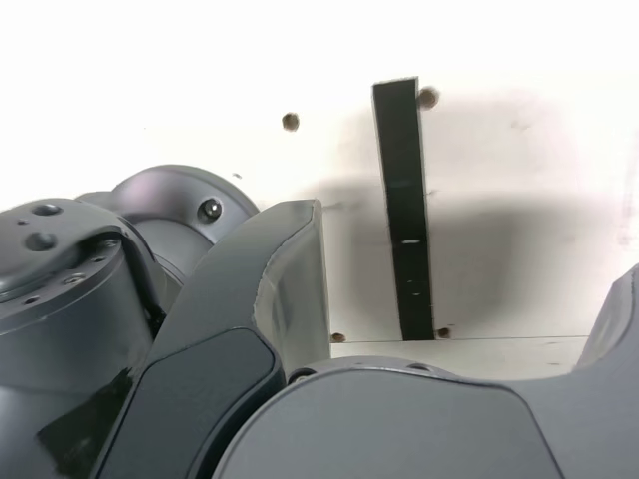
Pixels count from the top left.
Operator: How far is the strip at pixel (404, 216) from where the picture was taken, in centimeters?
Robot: Around 20.2 cm
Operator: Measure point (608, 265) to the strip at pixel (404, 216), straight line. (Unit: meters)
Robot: Around 0.107 m
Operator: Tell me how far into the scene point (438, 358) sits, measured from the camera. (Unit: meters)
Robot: Around 0.242 m
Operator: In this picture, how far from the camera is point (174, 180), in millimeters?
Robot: Around 199 mm
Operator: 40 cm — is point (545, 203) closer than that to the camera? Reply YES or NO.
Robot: YES
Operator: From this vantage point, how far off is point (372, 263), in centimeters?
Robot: Around 21.7 cm
